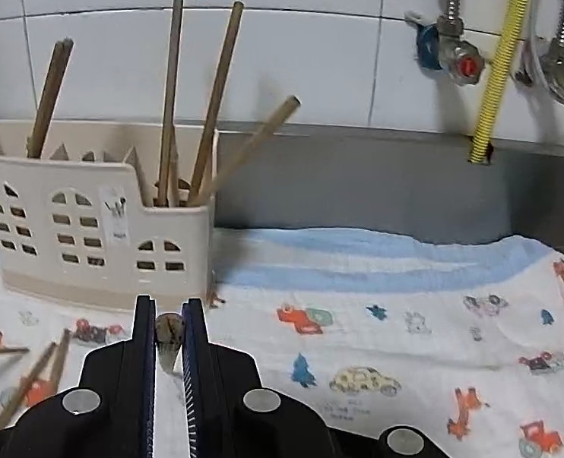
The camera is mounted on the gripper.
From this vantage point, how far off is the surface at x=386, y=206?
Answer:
The camera is 477 mm from the surface at x=386, y=206.
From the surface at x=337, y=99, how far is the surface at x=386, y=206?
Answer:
About 120 mm, straight-line.
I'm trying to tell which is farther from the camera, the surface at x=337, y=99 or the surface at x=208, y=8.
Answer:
My answer is the surface at x=337, y=99.
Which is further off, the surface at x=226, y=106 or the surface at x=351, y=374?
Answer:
The more distant is the surface at x=226, y=106.
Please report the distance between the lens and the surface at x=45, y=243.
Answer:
335 mm, roughly.
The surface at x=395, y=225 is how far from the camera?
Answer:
The surface at x=395, y=225 sits about 490 mm away.
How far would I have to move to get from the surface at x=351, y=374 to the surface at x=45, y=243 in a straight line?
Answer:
It's about 261 mm.
